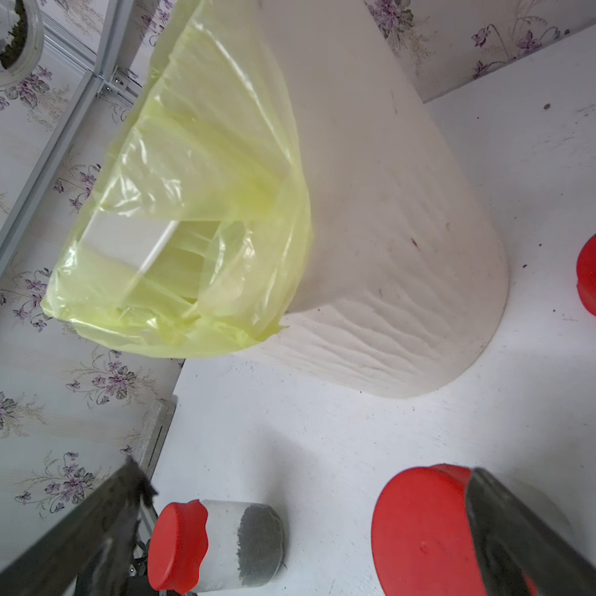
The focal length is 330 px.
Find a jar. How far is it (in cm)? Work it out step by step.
Pixel: (218, 543)
Opposite edges: (149, 547), (284, 547)
Apparent span = 284 - 149 = 135 px
True span: about 14.0 cm
Distance from the camera = focal length * true span / apparent span = 330 * 14.0 / 135 = 34.2 cm
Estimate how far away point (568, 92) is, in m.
0.328
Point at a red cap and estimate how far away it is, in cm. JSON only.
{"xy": [423, 549], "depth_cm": 15.6}
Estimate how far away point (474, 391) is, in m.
0.291
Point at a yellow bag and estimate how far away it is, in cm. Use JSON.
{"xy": [201, 162], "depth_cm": 11.8}
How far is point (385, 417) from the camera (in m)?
0.345
